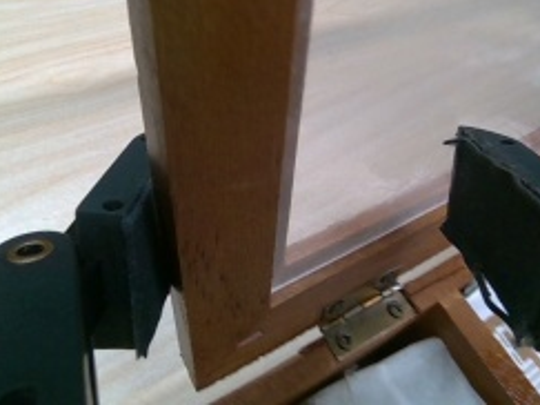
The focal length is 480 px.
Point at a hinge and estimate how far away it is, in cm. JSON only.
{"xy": [372, 310], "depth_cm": 11.8}
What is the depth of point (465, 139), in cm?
9.6
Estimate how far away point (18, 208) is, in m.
0.170
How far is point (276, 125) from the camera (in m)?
0.064
